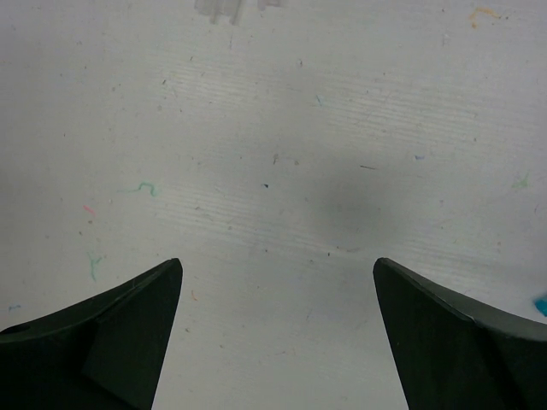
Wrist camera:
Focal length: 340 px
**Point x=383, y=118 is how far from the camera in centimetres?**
21.5 cm.

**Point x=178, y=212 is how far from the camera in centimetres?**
26.2 cm.

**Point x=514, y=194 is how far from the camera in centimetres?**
20.5 cm.

